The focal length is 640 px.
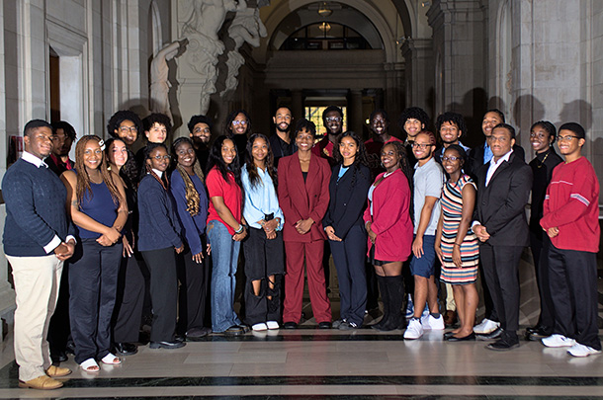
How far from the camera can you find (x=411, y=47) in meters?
21.7

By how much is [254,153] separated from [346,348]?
1979mm

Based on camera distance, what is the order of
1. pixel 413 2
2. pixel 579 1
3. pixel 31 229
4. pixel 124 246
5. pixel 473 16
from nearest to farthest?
pixel 31 229
pixel 124 246
pixel 579 1
pixel 473 16
pixel 413 2

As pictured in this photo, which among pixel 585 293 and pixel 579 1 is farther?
pixel 579 1

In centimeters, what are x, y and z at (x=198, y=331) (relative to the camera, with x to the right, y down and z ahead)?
(-94, 119, 577)

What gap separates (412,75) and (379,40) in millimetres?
12140

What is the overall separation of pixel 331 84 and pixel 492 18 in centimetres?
2032

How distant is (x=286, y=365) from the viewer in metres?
4.93

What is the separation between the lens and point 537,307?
22.2 feet

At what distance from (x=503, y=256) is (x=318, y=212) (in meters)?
1.74

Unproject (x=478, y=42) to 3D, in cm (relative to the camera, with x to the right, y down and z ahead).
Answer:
(426, -378, 1527)

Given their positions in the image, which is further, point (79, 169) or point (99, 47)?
point (99, 47)

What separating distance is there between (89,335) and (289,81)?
88.3 feet

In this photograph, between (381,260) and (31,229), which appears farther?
(381,260)

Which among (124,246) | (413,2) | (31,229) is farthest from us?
(413,2)

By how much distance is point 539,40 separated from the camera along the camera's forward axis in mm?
9266

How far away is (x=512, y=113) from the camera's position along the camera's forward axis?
388 inches

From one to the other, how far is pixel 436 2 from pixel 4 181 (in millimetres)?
13166

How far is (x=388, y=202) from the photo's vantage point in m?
5.74

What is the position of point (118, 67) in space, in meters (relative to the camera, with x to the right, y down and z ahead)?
(-3.00, -2.17, 10.41)

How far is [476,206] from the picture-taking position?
546cm

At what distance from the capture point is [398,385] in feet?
14.6

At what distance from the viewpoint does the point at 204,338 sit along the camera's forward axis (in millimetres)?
5727
